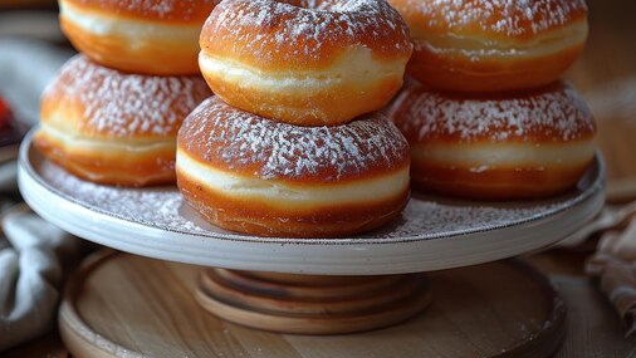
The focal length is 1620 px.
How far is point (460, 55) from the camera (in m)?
0.673
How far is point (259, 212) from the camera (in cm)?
63.5
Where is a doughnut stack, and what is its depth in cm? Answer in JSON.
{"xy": [297, 112], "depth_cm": 63.5}
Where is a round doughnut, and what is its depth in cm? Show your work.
Position in the image: (290, 172)
Edges: (177, 162), (406, 182)
Apparent size = √((406 - 177)² + (182 - 162)²) = 230 px
Physical size ≈ 9.0 cm
Distance = focal length · physical size / apparent size = 1620 · 9.0 / 230 = 63.4 cm
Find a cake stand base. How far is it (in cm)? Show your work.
Position in the image: (312, 299)
Edges: (196, 297), (430, 302)
Apparent size = √((430 - 196)² + (302 - 297)²) = 234 px
Physical size ≈ 9.8 cm
Distance = focal length · physical size / apparent size = 1620 · 9.8 / 234 = 67.8 cm
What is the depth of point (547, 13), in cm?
67.0
